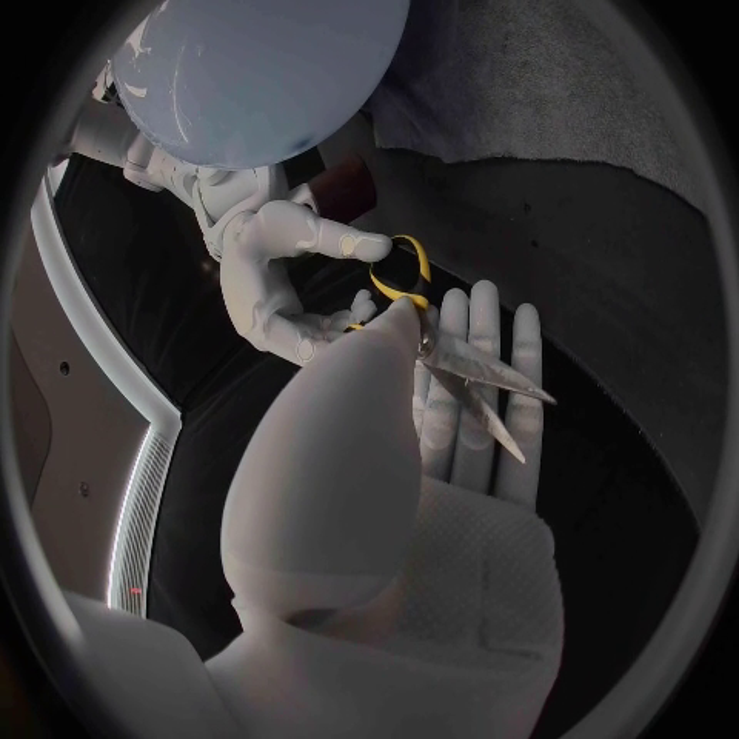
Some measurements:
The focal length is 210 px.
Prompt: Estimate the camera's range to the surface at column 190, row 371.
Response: Around 42 inches

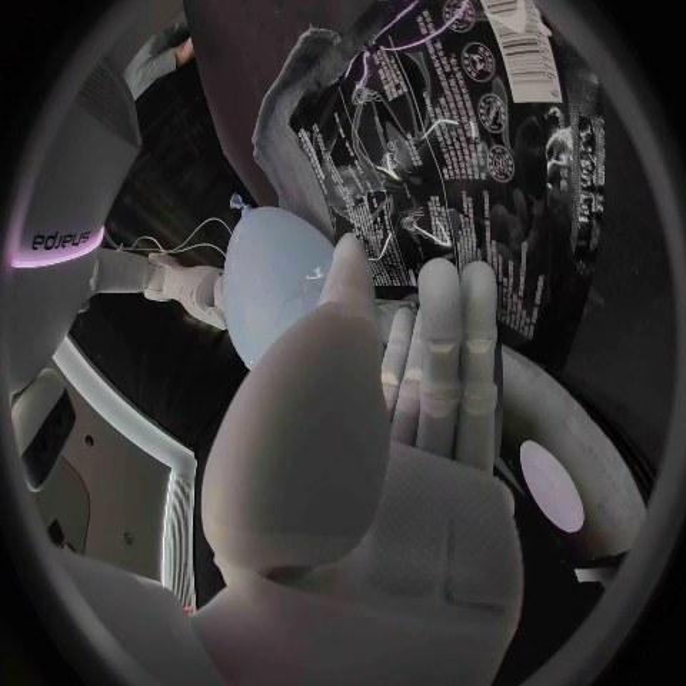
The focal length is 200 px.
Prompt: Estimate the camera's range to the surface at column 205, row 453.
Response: Around 48 inches

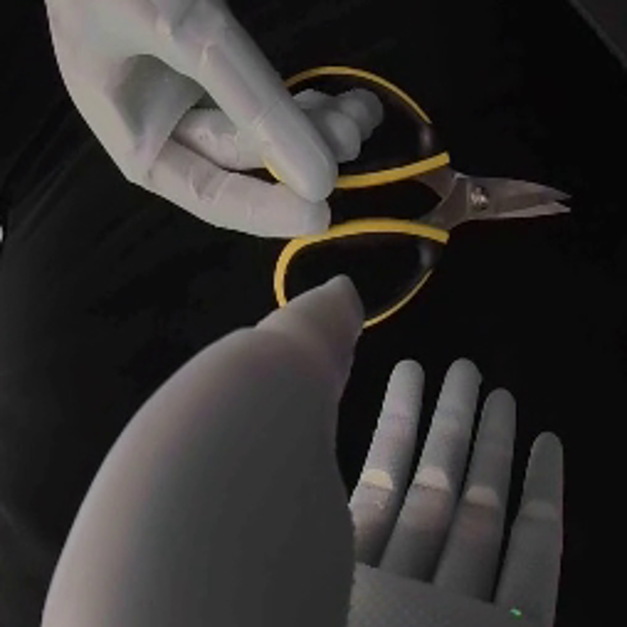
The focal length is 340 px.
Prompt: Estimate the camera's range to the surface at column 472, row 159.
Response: Around 18 inches

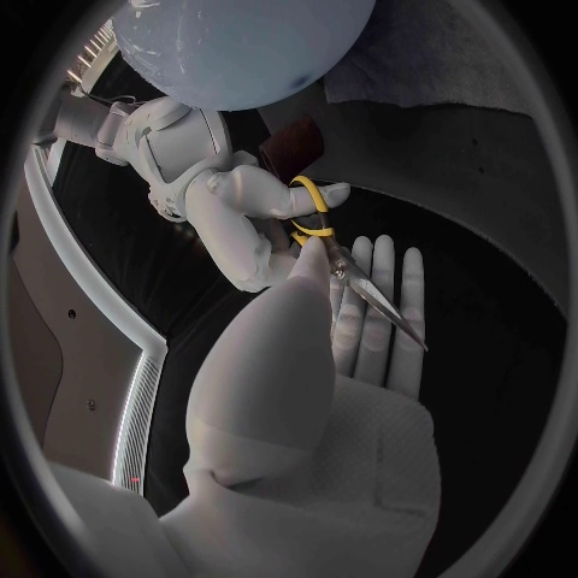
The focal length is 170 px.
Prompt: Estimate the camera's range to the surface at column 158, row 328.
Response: Around 47 inches

